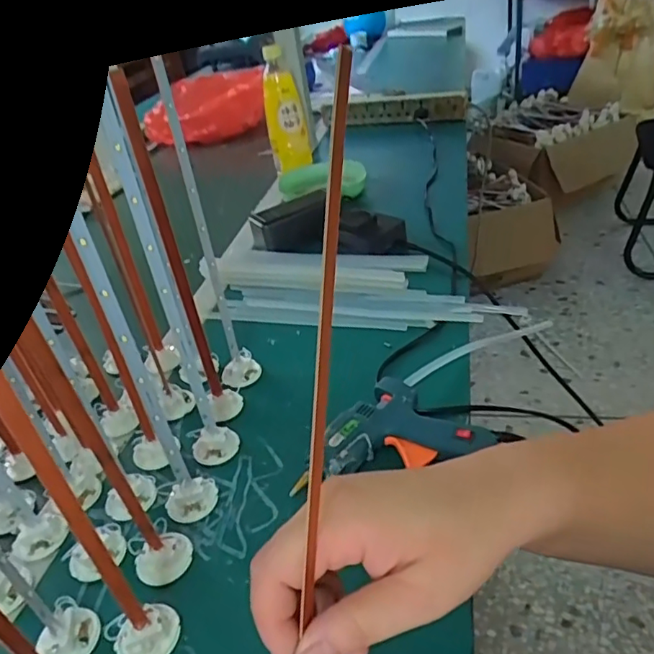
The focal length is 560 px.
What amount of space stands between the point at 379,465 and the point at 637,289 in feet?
5.428

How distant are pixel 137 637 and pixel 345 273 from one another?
41.5 cm

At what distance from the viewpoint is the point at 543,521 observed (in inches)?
10.15

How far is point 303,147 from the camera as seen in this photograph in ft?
2.934

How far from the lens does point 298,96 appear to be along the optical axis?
884 mm

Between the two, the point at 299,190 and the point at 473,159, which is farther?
the point at 473,159

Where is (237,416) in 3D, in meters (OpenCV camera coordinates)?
(-0.080, 0.080, 0.505)

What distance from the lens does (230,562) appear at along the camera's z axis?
1.282 feet

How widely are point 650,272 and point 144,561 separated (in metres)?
1.866

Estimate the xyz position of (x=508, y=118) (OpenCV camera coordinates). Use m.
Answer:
(0.603, -0.692, 1.868)

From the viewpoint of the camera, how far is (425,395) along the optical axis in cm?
49.4

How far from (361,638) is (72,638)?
0.223 m

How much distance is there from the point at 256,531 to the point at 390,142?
727 mm

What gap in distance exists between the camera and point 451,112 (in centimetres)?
103.3

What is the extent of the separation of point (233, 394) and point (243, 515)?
0.125 meters

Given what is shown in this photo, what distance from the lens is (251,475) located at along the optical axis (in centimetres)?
45.0

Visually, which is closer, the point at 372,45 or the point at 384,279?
the point at 384,279

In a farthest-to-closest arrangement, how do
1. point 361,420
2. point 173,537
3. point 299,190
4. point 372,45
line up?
point 372,45, point 299,190, point 361,420, point 173,537

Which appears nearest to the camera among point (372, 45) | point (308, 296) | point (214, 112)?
point (308, 296)

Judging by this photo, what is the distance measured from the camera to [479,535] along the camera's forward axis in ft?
0.776

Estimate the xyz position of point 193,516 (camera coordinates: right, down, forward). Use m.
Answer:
(-0.100, 0.142, 0.421)

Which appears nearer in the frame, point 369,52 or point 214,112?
point 214,112

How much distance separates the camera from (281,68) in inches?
33.52
